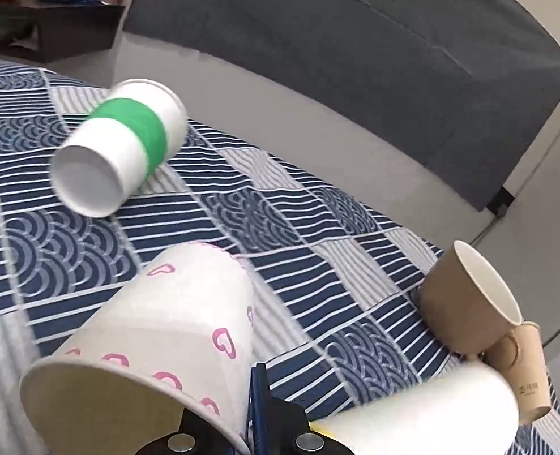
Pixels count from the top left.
how far away is the surface at [175, 91] from the camera in this shot
(in centimetres) Answer in a sentence. -> In camera coordinates, the surface at [175, 91] has a depth of 87.6 centimetres.
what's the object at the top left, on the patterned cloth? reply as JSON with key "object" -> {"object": "white cup with a green band"}
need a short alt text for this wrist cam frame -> Several cups scattered on a blue and white patterned cloth, seen from a gripper's camera.
Let me know how far beyond the surface at [174, 194] the surface at [482, 183] sits along the viewing direction. (in centimetres) Answer in a sentence. -> Depth-wise, the surface at [482, 183] exceeds the surface at [174, 194] by 65.8 centimetres.
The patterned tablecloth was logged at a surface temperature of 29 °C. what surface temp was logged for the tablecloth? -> 29 °C
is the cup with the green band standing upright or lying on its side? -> It's lying on its side.
Checking: how far is the brown mug at [469, 303] from my camera right now (centimetres)? Answer in a sentence. -> From the lens, the brown mug at [469, 303] is about 24.9 centimetres away.
